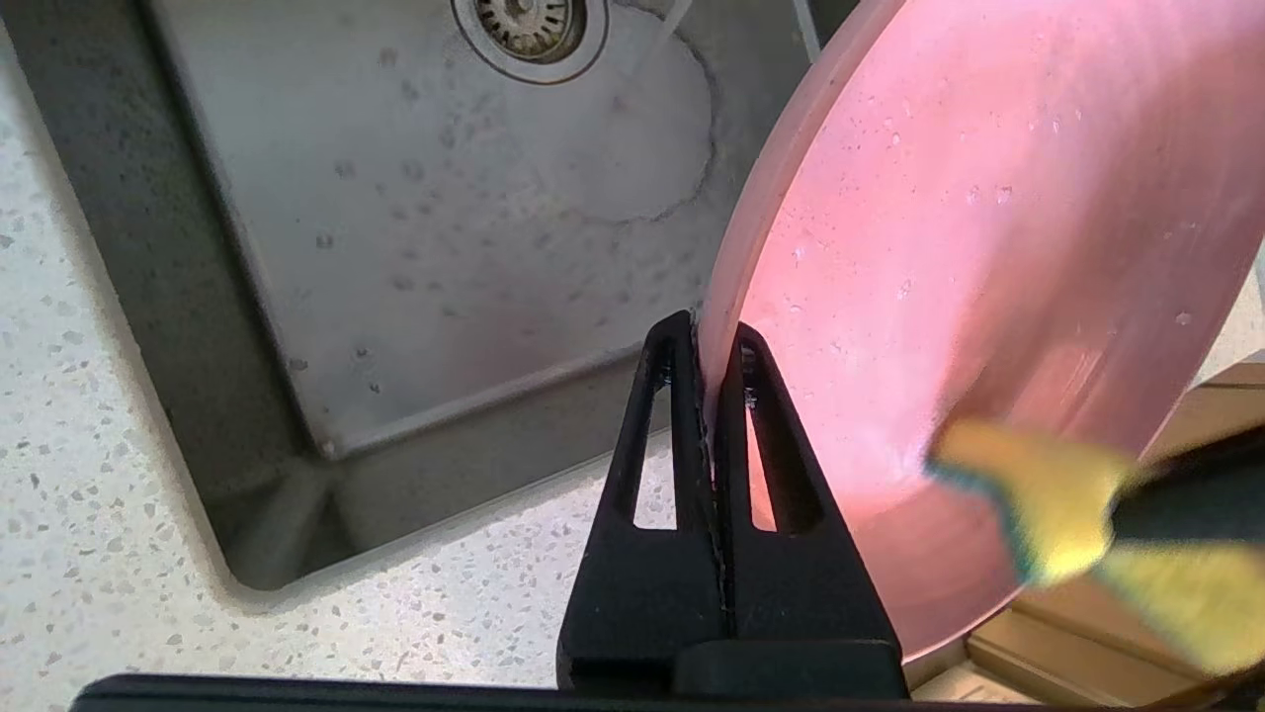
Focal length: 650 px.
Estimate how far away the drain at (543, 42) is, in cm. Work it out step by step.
Real size ~ 10.9 cm
Edge pixels: (468, 42), (604, 42)
Size in pixels = 604 - 468 = 136 px
Depth = focal length * real size / size in pixels = 650 * 10.9 / 136 = 52.1 cm
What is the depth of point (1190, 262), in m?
0.193
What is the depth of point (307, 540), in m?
0.274
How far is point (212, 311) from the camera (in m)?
0.319
